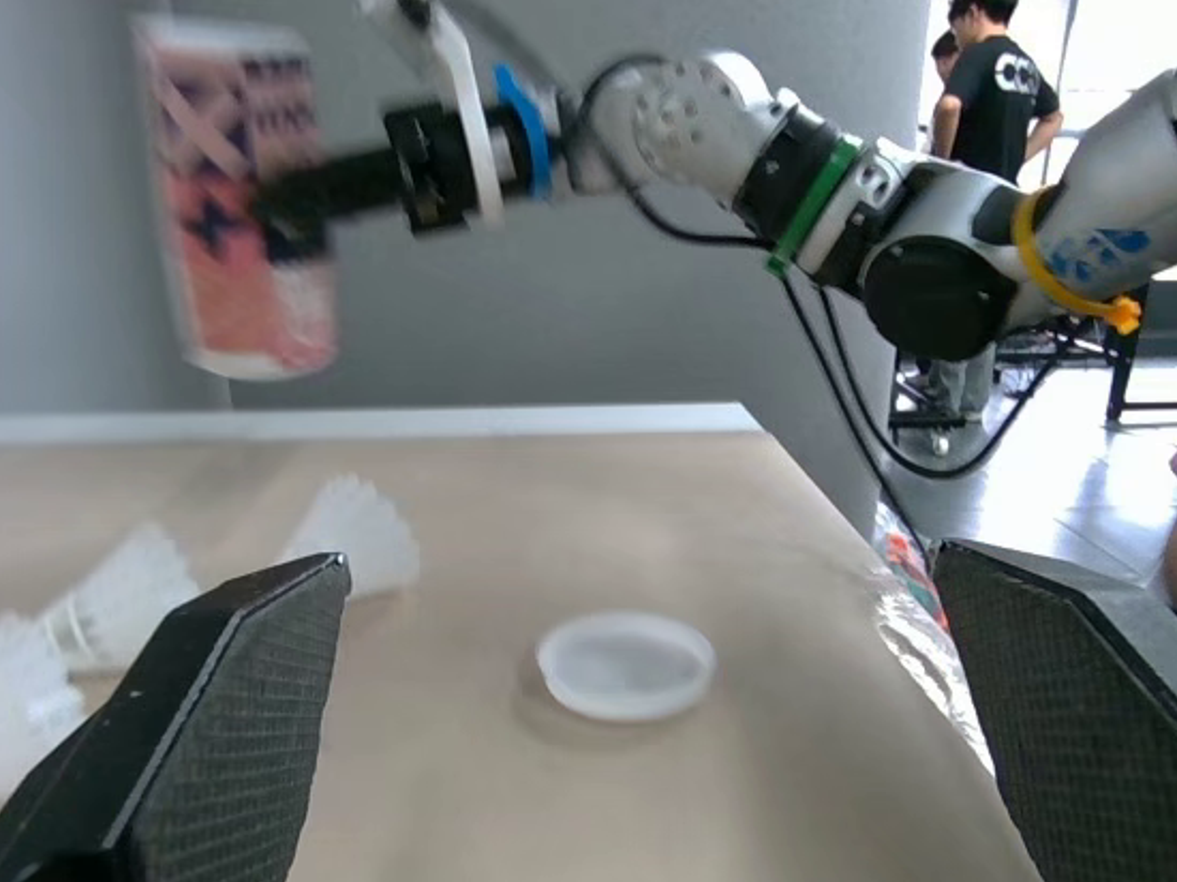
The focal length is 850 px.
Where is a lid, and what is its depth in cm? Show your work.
Pixel: (625, 662)
Edge pixels: (538, 666), (715, 666)
Apparent span = 715 − 538 = 177 px
Real span ≈ 7.1 cm
Distance from the camera = focal length × real span ÷ apparent span = 850 × 7.1 ÷ 177 = 34.1 cm
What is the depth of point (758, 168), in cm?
39.0
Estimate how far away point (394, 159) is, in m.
0.382
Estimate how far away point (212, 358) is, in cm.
40.6
